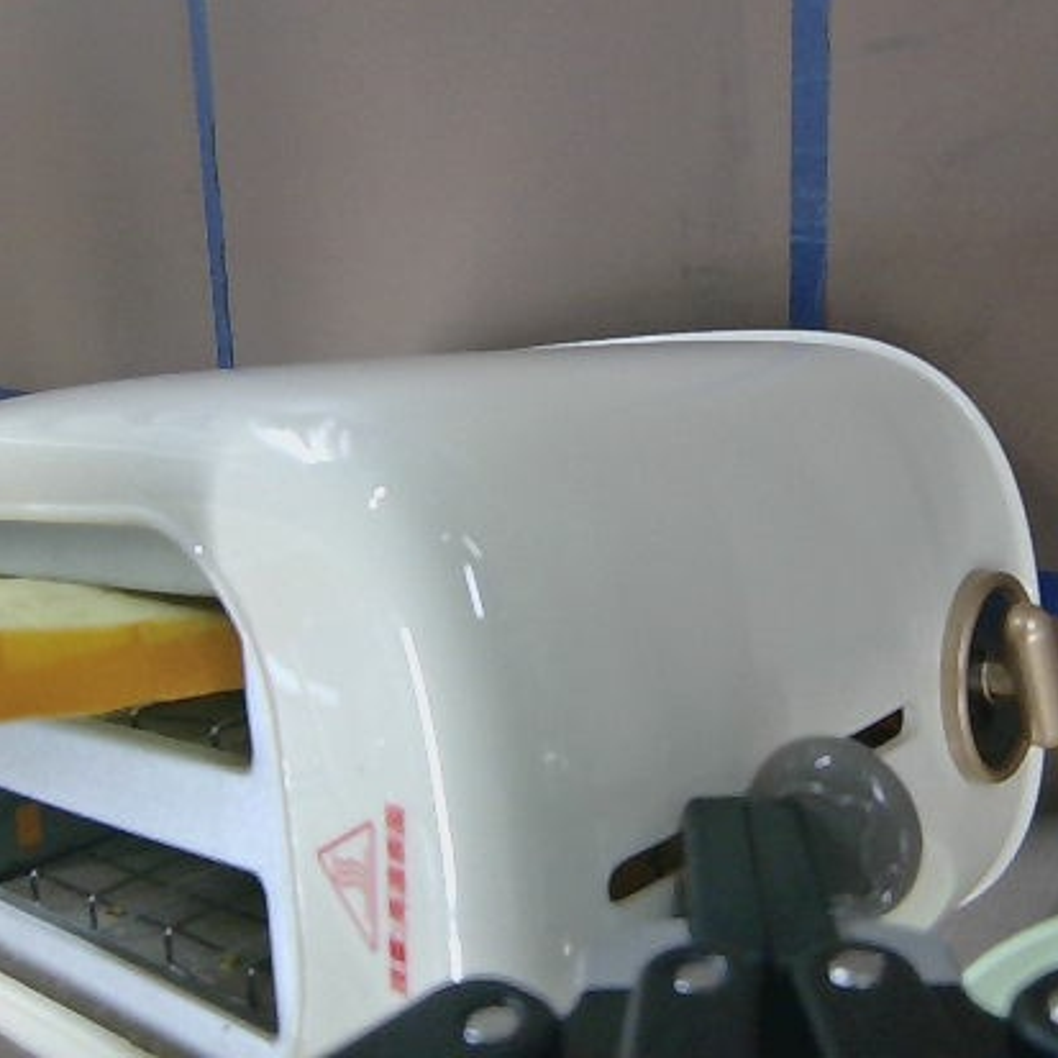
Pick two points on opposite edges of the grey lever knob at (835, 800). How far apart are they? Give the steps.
Real size ≈ 2.3 cm
Opposite edges: (792, 744), (905, 890)
Size in the image = sqrt((905 - 792)^2 + (890 - 744)^2) = 185 px
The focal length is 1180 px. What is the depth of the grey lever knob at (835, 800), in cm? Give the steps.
Distance from the camera = focal length * real size / size in the image = 1180 * 2.3 / 185 = 14.7 cm
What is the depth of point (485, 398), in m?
0.166
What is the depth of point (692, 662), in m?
0.158
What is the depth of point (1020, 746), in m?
0.219
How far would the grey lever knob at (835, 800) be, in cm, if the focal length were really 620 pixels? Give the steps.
Distance from the camera = focal length * real size / size in the image = 620 * 2.3 / 185 = 7.7 cm
